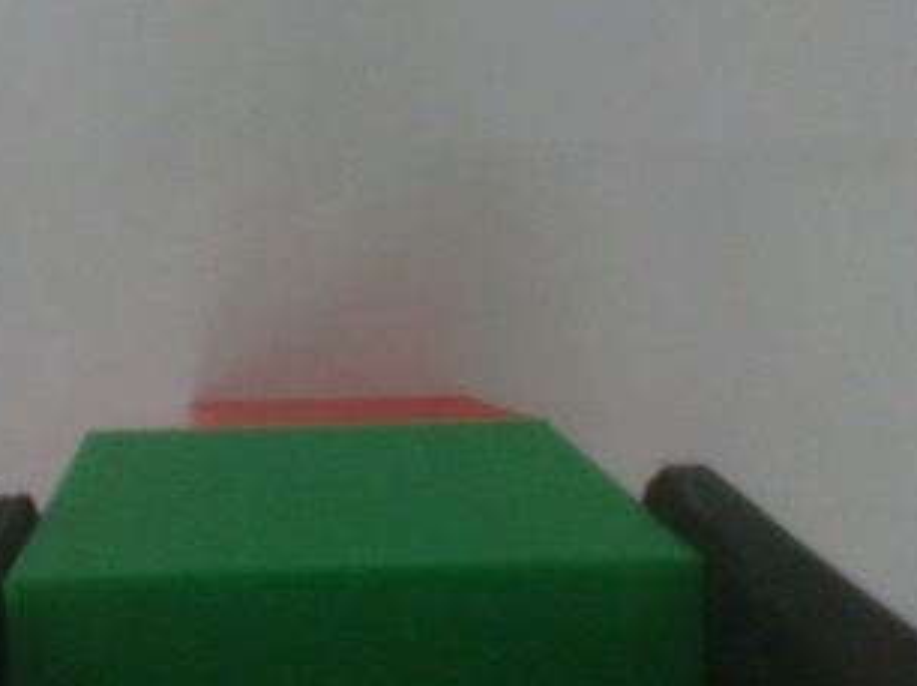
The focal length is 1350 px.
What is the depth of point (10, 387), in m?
0.23
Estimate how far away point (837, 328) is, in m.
0.24
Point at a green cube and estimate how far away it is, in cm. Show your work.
Position in the image: (325, 606)
Endpoints: (7, 603), (699, 603)
Size in pixels = 699 - 7 = 692 px
Actual size ≈ 5.2 cm
Depth = focal length * actual size / size in pixels = 1350 * 5.2 / 692 = 10.1 cm
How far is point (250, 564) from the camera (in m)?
0.10
